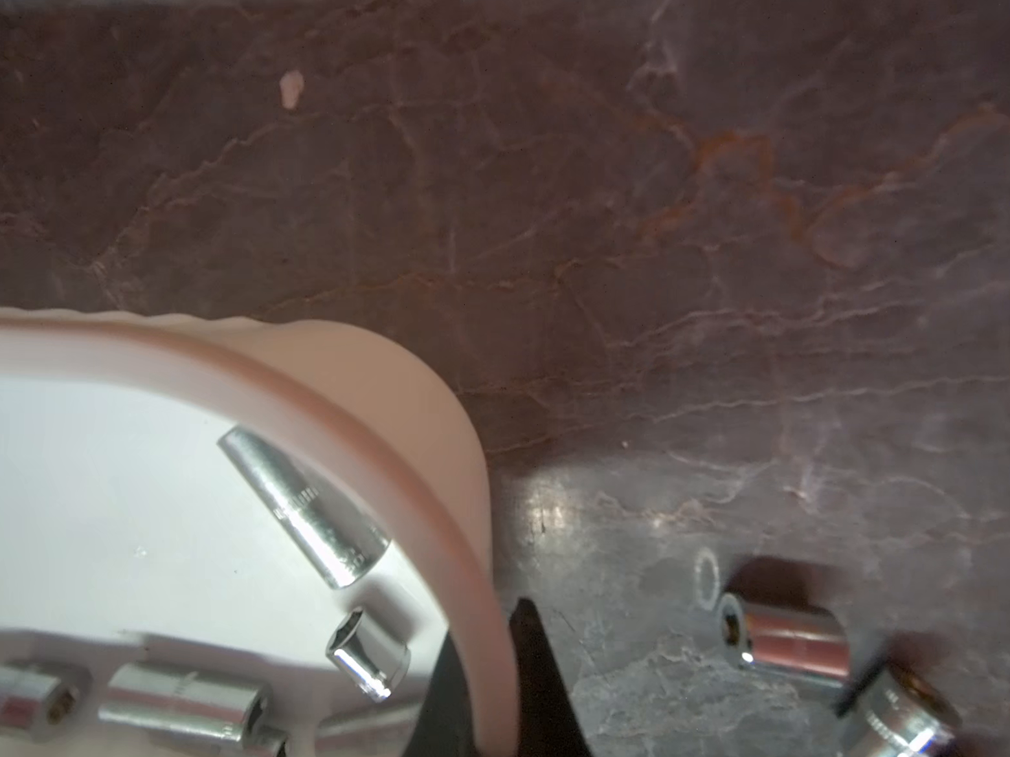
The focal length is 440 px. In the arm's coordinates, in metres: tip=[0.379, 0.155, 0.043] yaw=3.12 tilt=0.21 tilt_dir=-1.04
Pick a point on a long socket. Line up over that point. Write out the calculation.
Long socket: at (310, 514)
Spot straight below the gripper: (508, 535)
Gap right in the image ~ -0.048 m
Gap up in the image ~ 0.014 m
Image right, in the arm's axes = (cos(yaw), sin(yaw)) = (cos(3.12), sin(3.12)) = (-1.000, 0.022)
Image up, in the arm's axes = (-sin(yaw), cos(yaw)) = (-0.022, -1.000)
Move = gap right * image right + gap up * image up = -0.048 * (-1.000, 0.022) + 0.014 * (-0.022, -1.000) = (0.048, -0.015) m
Goal = tip + move = (0.379, 0.155) + (0.048, -0.015) = (0.427, 0.140) m
Distance to move = sqrt(0.048**2 + (-0.015)**2) = 0.050 m
Lined up before moving (within 0.02 m)? 0.050 >= 0.02, so no
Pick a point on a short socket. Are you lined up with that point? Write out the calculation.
Short socket: at (368, 662)
Spot straight below the gripper: (508, 535)
Gap right in the image ~ -0.038 m
Gap up in the image ~ -0.033 m
Image right, in the arm's axes = (cos(yaw), sin(yaw)) = (cos(3.12), sin(3.12)) = (-1.000, 0.022)
Image up, in the arm's axes = (-sin(yaw), cos(yaw)) = (-0.022, -1.000)
Move = gap right * image right + gap up * image up = -0.038 * (-1.000, 0.022) + (-0.033) * (-0.022, -1.000) = (0.039, 0.032) m
Goal = tip + move = (0.379, 0.155) + (0.039, 0.032) = (0.418, 0.187) m
Distance to move = sqrt(0.039**2 + 0.032**2) = 0.050 m
Lined up (within 0.02 m)? 0.050 >= 0.02, so no
